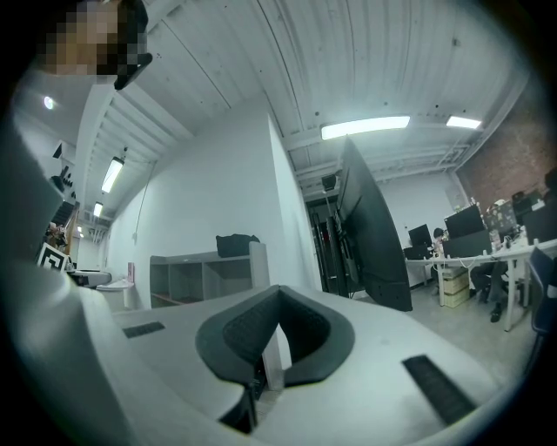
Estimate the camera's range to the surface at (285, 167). Approximately 115.0 centimeters.
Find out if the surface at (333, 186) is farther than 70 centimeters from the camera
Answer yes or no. Yes.
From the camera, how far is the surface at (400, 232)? Approximately 215.9 centimeters.
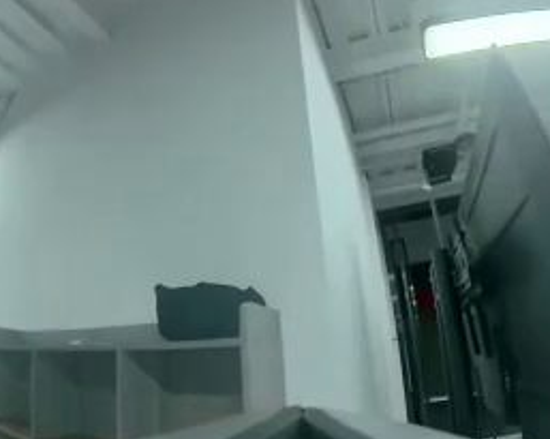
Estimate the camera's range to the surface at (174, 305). Approximately 57.7 centimeters.
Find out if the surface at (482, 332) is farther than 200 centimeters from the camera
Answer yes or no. No.
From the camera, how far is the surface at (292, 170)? Approximately 67.6 centimeters.
